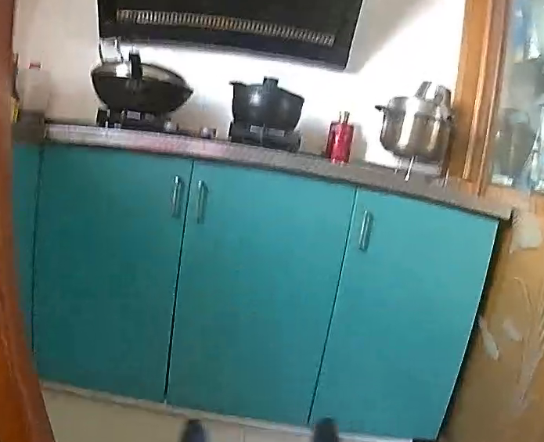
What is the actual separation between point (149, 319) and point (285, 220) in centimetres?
45.5

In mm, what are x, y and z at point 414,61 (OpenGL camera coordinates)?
(530, 619, -1698)

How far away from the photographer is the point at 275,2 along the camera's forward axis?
4.949ft

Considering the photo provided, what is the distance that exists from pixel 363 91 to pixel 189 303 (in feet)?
3.261

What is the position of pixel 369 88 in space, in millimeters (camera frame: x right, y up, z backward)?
(354, 494, -1699)

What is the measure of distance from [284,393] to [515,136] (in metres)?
1.032

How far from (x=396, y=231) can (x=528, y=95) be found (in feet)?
1.971

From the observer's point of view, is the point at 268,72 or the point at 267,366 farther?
the point at 268,72

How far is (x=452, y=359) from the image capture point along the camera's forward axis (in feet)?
4.239

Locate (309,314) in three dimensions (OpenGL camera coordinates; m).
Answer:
(0.101, -0.250, -1.269)

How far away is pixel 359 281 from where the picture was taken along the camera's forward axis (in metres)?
1.257

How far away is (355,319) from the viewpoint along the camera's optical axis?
50.04 inches

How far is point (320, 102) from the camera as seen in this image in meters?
1.693

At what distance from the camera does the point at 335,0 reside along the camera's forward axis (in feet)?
4.864

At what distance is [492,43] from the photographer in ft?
4.927

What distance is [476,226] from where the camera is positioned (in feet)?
4.081

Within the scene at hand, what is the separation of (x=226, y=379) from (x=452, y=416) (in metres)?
0.700

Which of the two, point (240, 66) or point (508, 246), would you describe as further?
point (240, 66)

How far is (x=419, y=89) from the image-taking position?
5.194 ft

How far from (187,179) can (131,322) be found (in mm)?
422
